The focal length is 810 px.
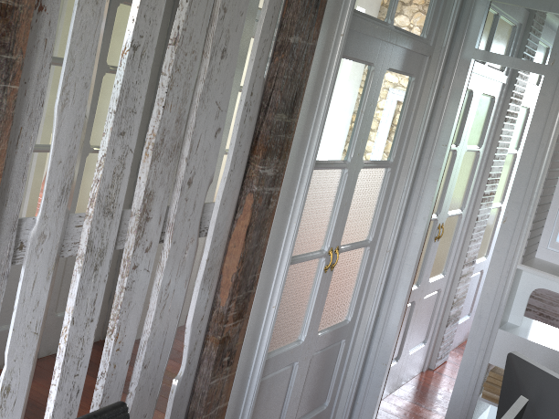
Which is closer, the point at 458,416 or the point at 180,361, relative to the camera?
the point at 458,416

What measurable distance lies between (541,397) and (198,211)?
120 centimetres

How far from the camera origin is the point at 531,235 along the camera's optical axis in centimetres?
395

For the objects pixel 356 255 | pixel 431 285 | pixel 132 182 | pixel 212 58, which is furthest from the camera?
pixel 431 285

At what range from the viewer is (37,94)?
74.8 inches

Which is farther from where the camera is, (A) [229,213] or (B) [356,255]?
(B) [356,255]

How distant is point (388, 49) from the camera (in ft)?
11.5

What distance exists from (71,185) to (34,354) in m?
0.46

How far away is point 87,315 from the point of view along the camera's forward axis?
2308 mm

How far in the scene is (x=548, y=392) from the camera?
7.72ft

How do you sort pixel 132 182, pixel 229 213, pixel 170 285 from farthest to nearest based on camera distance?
1. pixel 132 182
2. pixel 229 213
3. pixel 170 285

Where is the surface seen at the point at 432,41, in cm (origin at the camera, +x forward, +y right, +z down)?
(392, 75, -83)

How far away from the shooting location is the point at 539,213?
4009mm

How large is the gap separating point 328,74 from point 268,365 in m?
1.27

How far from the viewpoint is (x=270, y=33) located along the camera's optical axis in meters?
2.66

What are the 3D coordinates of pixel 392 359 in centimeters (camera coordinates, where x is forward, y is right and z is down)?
(456, 64, 85)

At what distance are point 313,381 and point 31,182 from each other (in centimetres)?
236

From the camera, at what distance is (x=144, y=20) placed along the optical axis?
2131 mm

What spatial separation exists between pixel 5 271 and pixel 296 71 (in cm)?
124

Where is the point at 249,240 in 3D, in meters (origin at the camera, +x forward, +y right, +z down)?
(2.88, -0.10, 0.11)

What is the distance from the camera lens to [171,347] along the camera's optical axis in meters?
2.73

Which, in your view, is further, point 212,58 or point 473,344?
point 473,344

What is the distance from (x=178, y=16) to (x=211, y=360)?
127 cm
